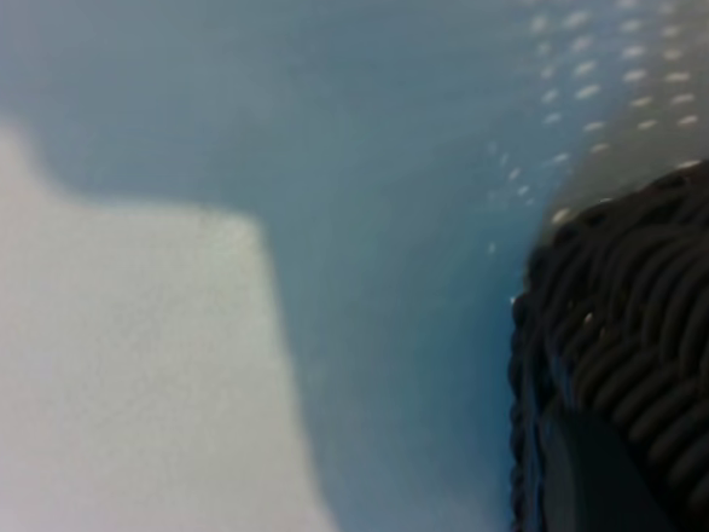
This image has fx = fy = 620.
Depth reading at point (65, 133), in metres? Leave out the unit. 0.11
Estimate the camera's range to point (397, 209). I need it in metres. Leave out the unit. 0.15
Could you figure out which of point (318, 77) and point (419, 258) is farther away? point (419, 258)
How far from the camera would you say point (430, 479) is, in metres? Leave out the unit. 0.20
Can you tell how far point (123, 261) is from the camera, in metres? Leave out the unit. 0.13
